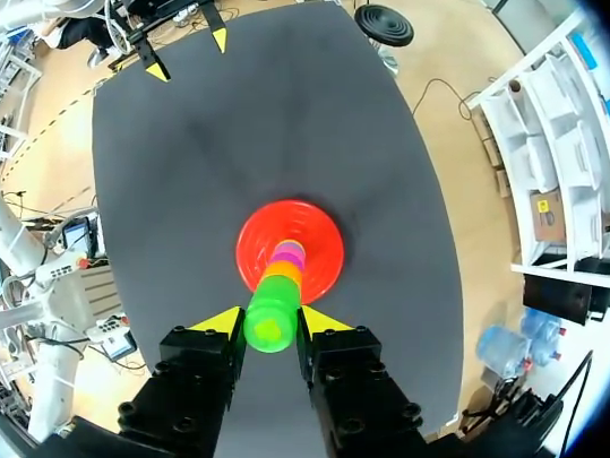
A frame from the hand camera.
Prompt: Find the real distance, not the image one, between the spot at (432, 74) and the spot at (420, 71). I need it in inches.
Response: About 3.8 inches

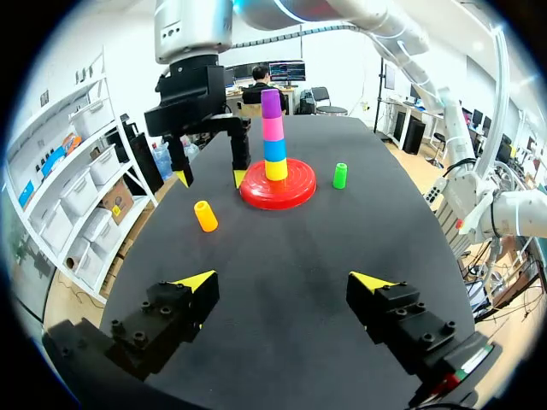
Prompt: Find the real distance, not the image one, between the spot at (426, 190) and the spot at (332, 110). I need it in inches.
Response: About 58.4 inches

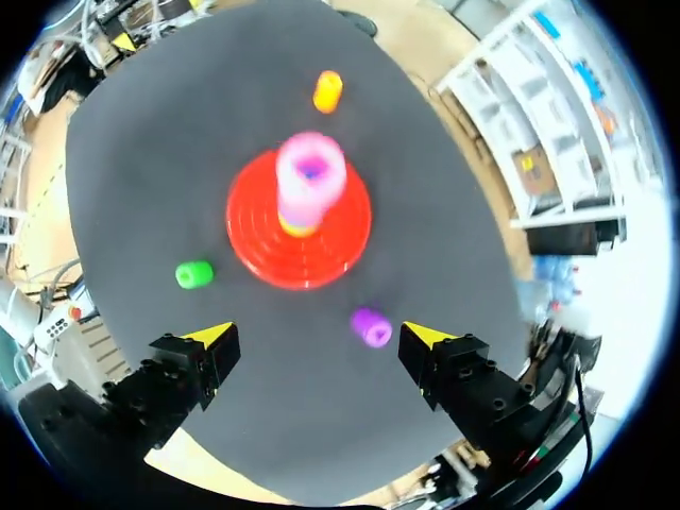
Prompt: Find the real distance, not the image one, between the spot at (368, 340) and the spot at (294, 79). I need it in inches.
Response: About 14.7 inches

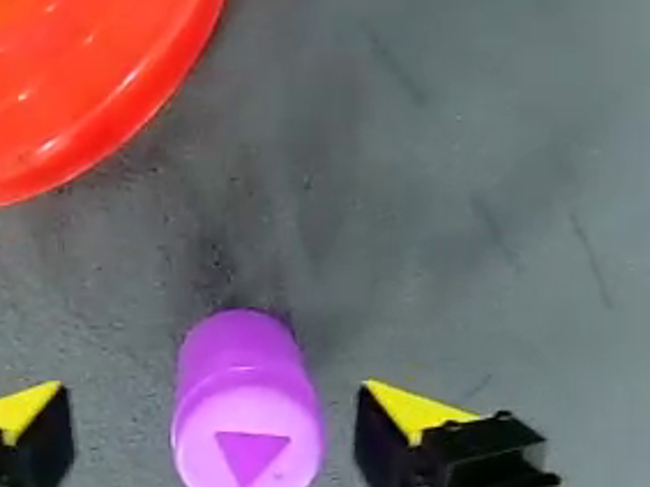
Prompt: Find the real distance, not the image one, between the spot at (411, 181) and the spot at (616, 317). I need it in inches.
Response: About 4.1 inches

